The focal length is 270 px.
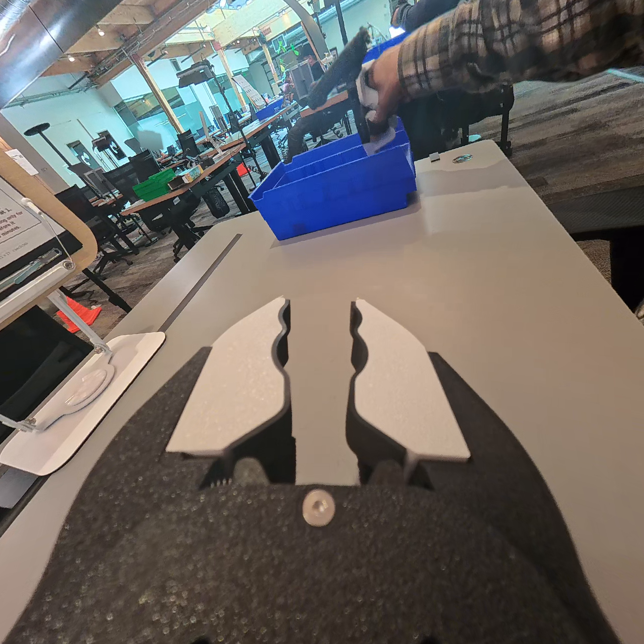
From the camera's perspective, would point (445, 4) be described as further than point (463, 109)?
No

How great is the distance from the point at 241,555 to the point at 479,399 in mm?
68

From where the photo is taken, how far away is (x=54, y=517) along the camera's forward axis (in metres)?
0.273

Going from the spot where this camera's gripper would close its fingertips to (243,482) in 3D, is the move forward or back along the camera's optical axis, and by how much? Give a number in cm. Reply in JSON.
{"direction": "back", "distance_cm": 8.8}

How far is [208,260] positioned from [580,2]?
676mm

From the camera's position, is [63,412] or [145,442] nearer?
[145,442]

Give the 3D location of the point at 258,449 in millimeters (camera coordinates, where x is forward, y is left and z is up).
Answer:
(68, 16, -32)

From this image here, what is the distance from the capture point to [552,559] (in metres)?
0.047

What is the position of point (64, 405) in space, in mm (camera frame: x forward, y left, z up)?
(400, 381, -123)

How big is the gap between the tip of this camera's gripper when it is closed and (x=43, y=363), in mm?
1279

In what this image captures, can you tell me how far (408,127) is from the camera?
1.673 metres

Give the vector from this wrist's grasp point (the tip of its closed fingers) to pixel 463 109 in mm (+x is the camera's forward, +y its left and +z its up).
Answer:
(1499, -863, 1282)

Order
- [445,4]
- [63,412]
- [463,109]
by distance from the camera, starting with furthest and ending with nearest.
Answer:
[463,109] > [445,4] > [63,412]

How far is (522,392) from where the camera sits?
0.202m

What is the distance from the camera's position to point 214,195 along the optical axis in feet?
10.459

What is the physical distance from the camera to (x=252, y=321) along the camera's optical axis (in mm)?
106

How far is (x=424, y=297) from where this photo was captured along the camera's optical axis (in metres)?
0.308

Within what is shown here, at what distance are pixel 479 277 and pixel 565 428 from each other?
0.561 feet

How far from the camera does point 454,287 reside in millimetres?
302

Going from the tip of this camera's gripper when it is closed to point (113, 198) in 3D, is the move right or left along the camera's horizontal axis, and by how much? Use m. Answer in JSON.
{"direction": "left", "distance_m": 2.987}

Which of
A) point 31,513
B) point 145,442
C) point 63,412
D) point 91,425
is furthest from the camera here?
point 63,412

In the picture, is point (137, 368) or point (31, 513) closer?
point (31, 513)

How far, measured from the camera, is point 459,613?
0.127 ft

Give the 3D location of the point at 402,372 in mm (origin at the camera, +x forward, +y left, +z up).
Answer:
(85, -25, -16)

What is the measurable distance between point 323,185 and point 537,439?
17.62 inches

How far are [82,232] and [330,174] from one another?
38.8 centimetres

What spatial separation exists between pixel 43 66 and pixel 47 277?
6.373 meters
